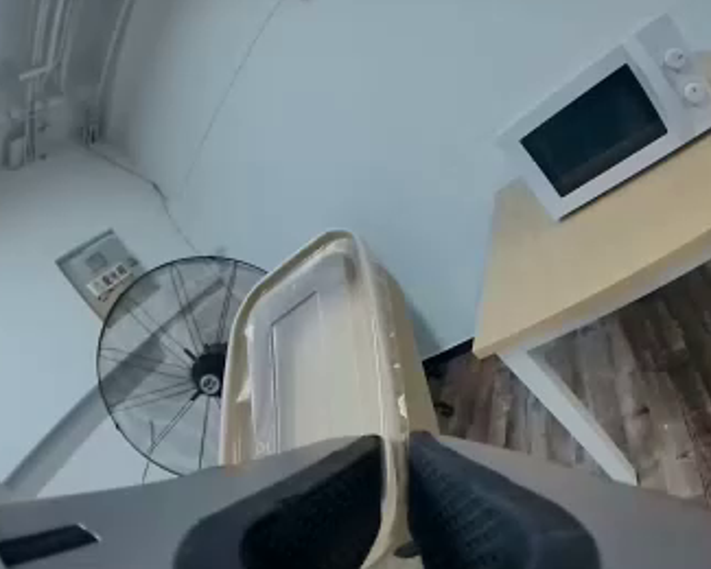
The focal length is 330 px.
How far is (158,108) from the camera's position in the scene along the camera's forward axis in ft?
6.228

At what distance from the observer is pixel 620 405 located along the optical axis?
38.00 inches

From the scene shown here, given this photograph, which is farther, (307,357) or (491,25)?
(491,25)

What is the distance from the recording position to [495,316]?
637 millimetres

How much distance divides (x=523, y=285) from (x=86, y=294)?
224.6 centimetres

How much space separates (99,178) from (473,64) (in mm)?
2574

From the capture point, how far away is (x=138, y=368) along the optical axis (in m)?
1.054

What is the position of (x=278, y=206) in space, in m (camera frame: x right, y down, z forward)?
(-0.454, -0.453, 1.923)

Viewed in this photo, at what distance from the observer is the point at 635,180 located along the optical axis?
1.799 feet

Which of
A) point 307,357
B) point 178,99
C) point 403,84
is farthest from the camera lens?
point 178,99

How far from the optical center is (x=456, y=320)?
74.96 inches

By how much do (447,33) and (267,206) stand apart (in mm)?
1334

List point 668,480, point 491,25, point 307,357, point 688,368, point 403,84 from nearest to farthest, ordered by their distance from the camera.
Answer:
1. point 307,357
2. point 668,480
3. point 688,368
4. point 491,25
5. point 403,84

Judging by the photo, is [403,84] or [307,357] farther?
[403,84]

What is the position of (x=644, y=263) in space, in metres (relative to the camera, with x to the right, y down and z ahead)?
(0.448, -0.030, 0.409)

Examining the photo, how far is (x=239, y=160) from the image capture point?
73.37 inches

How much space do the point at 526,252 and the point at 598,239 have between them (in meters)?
0.193

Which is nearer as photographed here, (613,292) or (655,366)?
(613,292)

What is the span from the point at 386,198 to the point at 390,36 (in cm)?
76.8

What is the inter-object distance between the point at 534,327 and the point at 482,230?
1.130 metres

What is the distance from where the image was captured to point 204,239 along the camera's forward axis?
2.289 metres

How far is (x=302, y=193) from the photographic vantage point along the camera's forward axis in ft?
5.978

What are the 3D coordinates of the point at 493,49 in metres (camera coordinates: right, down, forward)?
(0.551, -0.977, 1.127)
